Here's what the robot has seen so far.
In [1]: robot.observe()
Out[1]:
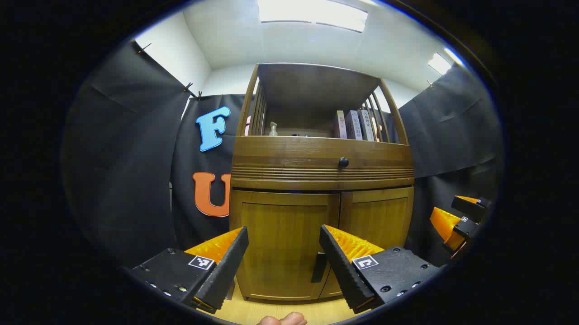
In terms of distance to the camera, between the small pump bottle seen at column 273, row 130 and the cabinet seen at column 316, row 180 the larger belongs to the small pump bottle.
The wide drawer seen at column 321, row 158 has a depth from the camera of 35 centimeters.
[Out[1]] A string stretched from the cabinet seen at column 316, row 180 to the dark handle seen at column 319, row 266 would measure 27 centimeters.
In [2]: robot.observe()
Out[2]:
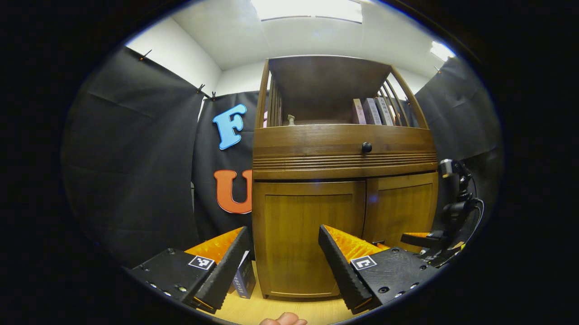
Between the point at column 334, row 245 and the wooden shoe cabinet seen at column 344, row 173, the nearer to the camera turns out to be the point at column 334, row 245.
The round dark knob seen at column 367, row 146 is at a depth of 30 centimeters.
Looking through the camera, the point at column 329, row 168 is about 32 centimeters away.
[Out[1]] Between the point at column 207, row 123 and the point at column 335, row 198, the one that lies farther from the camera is the point at column 207, row 123.
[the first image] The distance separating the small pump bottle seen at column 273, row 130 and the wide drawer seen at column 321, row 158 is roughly 47 centimeters.
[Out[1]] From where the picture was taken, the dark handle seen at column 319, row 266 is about 28 centimeters away.
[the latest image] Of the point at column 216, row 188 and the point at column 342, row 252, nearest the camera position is the point at column 342, row 252.
